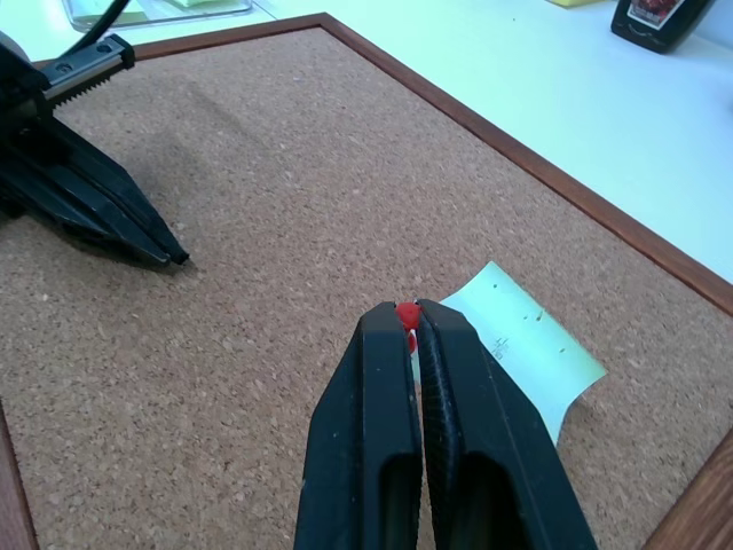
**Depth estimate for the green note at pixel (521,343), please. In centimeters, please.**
The depth is 15.0 cm.

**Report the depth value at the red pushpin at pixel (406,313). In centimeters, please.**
I'd say 9.4 cm.

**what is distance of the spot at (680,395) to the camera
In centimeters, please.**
Roughly 16.7 cm.

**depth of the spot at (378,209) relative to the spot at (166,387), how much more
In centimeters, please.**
Around 6.8 cm deeper.

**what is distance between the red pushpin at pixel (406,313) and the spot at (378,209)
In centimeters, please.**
12.9 cm or so.

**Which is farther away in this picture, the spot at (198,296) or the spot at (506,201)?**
It's the spot at (506,201).

